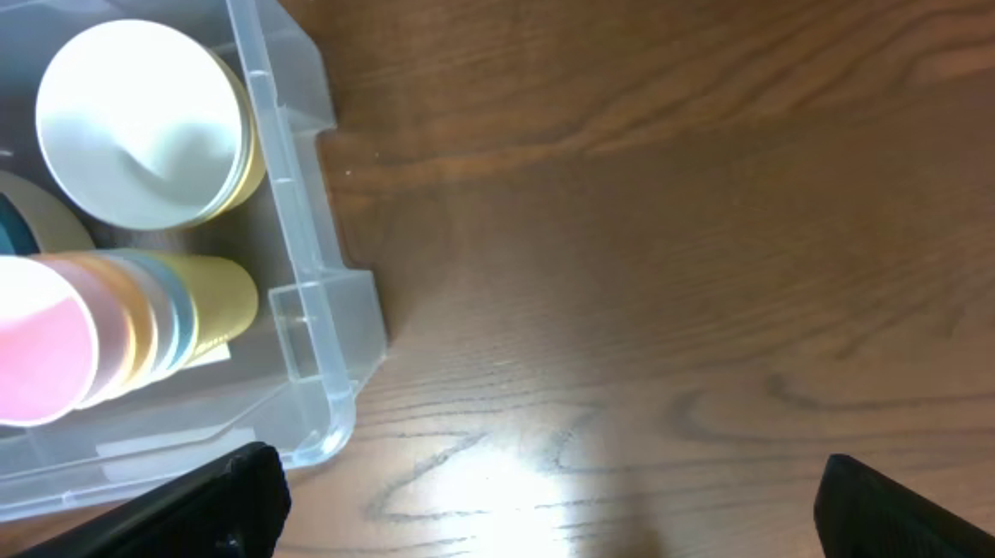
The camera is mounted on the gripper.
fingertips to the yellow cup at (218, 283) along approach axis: 24 centimetres
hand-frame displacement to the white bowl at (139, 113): Left: 25 centimetres / up: 3 centimetres / forward: 28 centimetres
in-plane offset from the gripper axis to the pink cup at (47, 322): Left: 22 centimetres / down: 4 centimetres
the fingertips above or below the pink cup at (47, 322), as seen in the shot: Below
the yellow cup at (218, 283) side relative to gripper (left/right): Left
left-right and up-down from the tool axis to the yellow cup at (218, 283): Left: 20 centimetres / down: 7 centimetres
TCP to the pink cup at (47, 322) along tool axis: 14 centimetres
